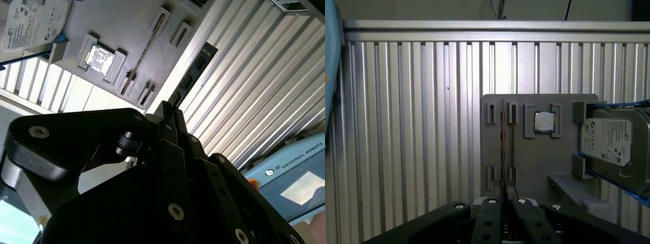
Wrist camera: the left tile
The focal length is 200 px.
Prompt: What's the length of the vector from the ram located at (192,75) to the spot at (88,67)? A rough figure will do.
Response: approx 23 cm

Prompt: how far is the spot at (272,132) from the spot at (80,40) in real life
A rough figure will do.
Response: That's roughly 38 cm.

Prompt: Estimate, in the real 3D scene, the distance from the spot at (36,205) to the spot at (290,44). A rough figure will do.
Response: Roughly 38 cm.

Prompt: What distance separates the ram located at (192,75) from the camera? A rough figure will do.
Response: 14 cm.

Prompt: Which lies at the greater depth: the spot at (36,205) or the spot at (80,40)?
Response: I think the spot at (80,40).

